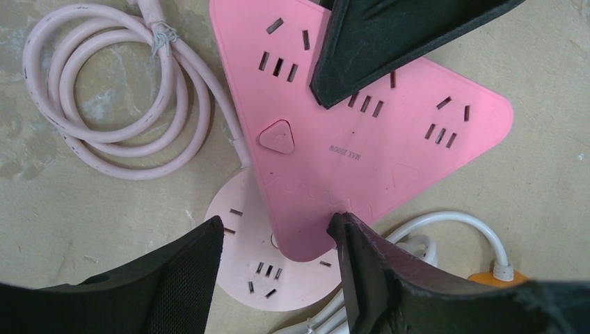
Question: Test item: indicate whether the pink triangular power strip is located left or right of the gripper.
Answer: Right.

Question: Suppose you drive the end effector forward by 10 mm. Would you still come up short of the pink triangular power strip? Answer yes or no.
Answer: Yes.

